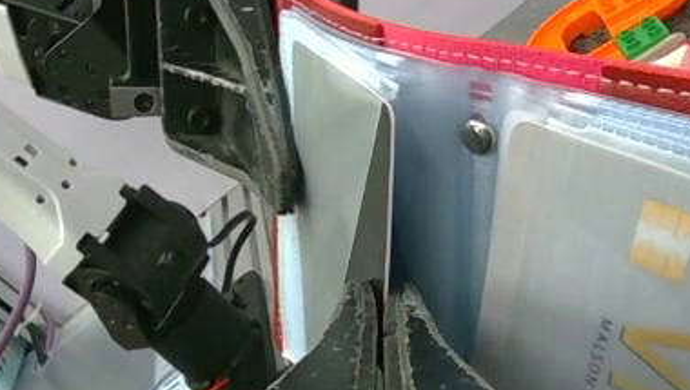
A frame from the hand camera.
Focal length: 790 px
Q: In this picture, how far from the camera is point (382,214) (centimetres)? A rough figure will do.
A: About 14 cm from the camera.
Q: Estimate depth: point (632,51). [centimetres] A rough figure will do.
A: 52 cm, roughly.
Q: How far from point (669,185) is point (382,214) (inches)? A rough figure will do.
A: 2 in or so.
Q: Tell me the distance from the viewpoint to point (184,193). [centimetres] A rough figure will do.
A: Depth: 87 cm.
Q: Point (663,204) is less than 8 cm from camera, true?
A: Nope
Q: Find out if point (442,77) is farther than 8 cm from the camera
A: Yep
